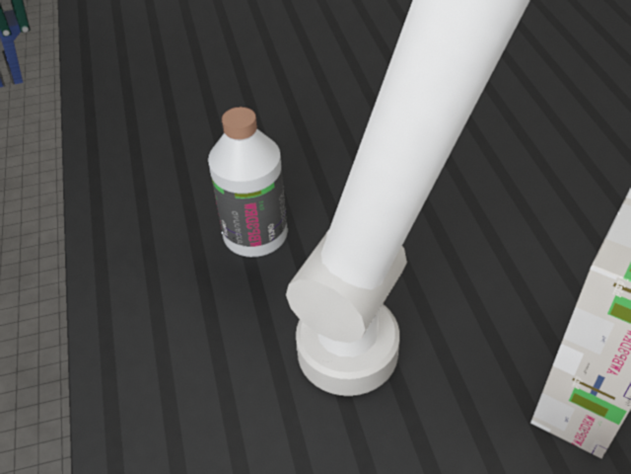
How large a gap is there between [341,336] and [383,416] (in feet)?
0.311

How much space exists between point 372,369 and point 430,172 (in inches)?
9.08

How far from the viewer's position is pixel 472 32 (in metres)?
0.341

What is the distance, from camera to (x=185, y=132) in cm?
87.3

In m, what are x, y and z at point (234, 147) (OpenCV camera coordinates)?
(-0.073, -0.081, 0.652)

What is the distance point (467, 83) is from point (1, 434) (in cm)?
129.4

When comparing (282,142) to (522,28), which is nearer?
(282,142)

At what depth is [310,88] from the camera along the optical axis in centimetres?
92.3

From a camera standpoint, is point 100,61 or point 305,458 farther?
point 100,61

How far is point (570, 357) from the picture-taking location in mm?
520

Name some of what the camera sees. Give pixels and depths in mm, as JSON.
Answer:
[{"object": "bottle", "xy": [248, 186], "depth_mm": 664}]

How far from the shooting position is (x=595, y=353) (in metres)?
0.501

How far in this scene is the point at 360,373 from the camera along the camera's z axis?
60.2cm

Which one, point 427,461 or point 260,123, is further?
point 260,123

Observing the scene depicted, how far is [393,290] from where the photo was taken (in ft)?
2.298

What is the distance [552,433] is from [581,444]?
0.023 meters

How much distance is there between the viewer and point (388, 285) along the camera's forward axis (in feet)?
1.846

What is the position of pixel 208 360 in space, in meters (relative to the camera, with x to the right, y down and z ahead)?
(-0.097, 0.112, 0.655)
